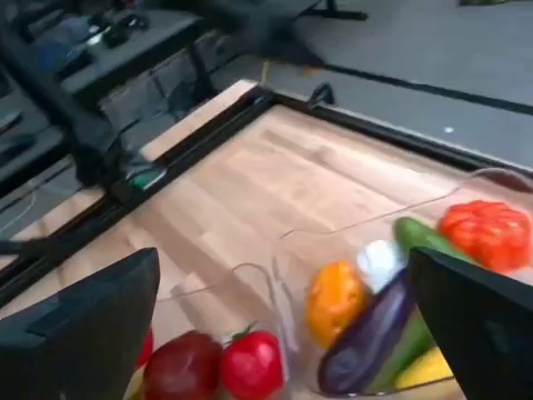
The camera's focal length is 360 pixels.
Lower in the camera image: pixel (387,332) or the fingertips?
pixel (387,332)
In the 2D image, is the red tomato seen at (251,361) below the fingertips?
yes
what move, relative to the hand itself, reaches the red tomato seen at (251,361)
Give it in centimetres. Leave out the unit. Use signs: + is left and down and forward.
[1.5, 20.3, 16.8]
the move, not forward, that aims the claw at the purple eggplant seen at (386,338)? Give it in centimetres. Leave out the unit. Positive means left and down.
[-10.2, 16.3]
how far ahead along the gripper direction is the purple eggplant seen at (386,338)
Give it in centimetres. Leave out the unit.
15.3
